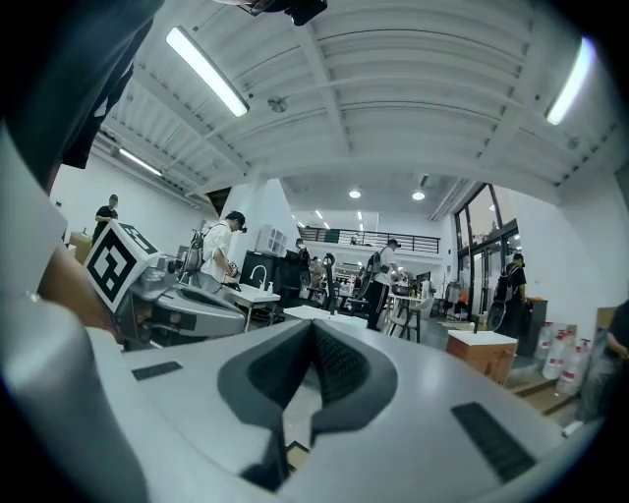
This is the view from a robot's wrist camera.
### What's the z-distance of the spot at <271, 300> from the camera? No need to be exact.
1.6 meters

### For this image, is the camera closer to the spot at <405, 202> or not, when compared with the spot at <248, 204>?
No

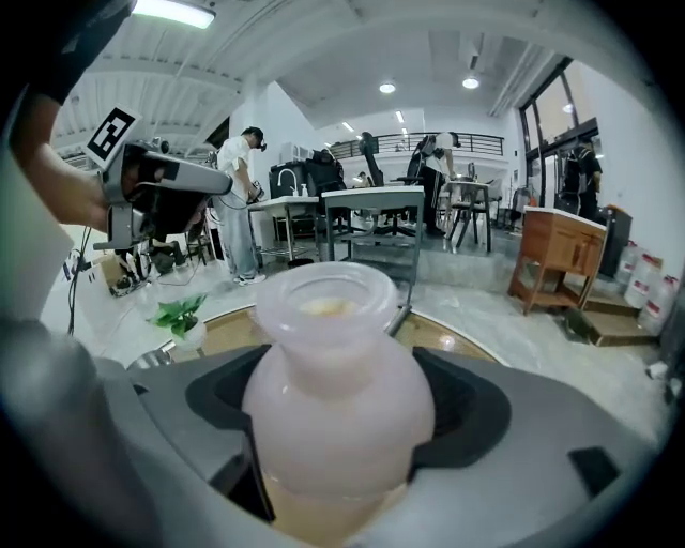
### What's the z-distance of the spot at <410, 137> from the camera? No need to be exact.
5.1 meters

### For this image, is the camera closer to the spot at <459, 156> or not, when compared with the spot at <426, 247>?
No

